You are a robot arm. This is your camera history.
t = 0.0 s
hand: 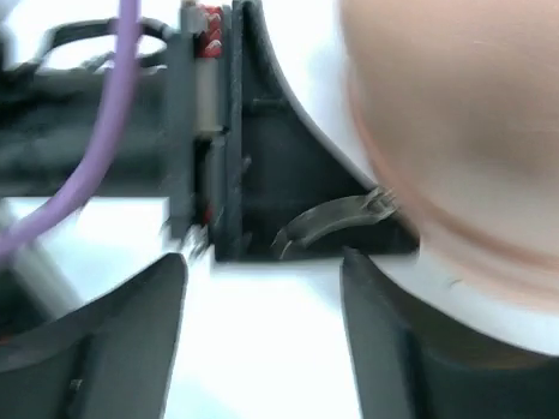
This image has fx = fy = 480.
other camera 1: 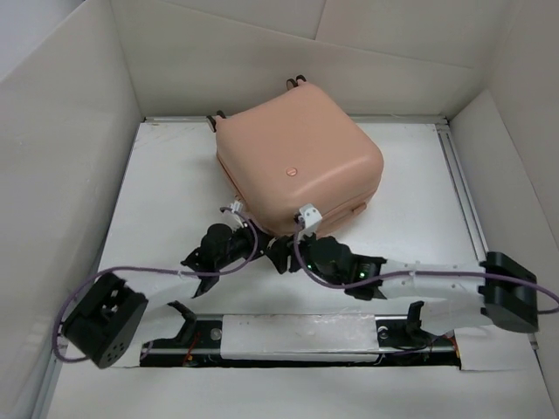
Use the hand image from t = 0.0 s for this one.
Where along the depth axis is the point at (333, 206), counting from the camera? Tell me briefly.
Somewhere near 18.3 cm.

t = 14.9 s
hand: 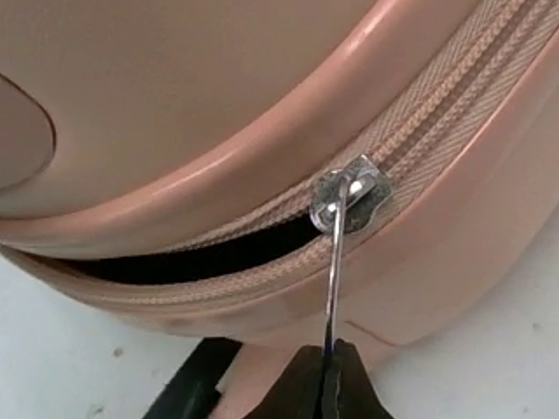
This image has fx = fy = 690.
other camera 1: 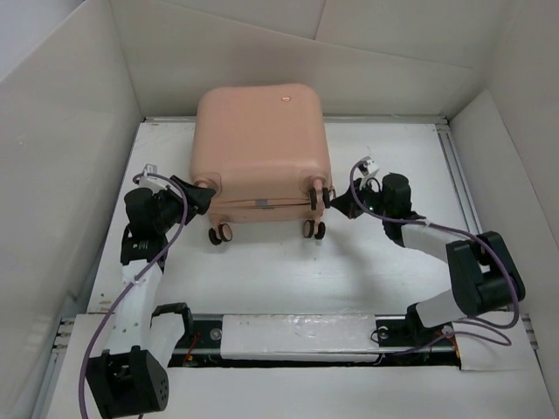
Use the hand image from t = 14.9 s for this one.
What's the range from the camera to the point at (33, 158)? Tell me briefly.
It's 13.9 cm away.

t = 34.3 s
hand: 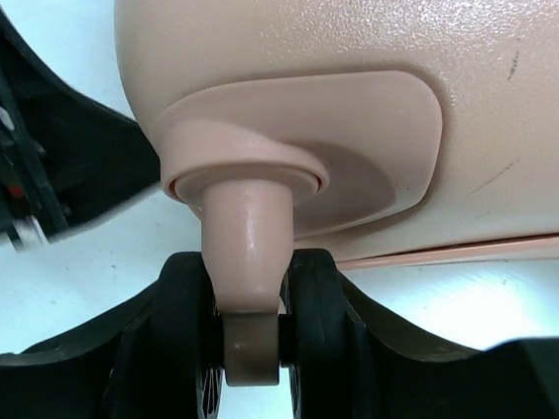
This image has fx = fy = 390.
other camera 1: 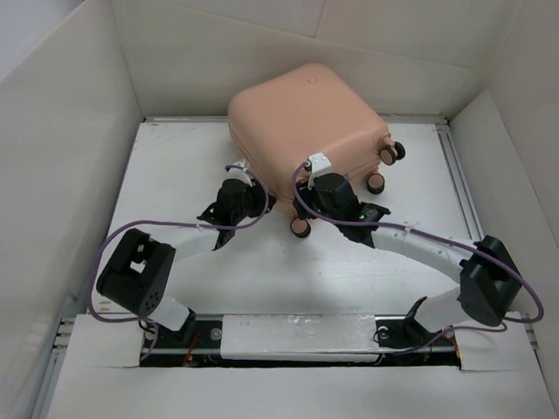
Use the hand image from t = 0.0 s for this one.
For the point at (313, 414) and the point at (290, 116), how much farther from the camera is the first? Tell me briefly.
It's 9.8 cm farther away.

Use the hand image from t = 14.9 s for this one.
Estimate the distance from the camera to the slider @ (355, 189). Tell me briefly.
13.8 cm, roughly.

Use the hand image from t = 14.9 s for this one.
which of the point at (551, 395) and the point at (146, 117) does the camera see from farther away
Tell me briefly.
That would be the point at (551, 395).

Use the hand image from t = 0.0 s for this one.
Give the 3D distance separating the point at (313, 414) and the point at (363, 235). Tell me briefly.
I'd say 14.3 cm.

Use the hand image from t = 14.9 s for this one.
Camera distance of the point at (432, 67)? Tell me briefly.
13.6 cm.

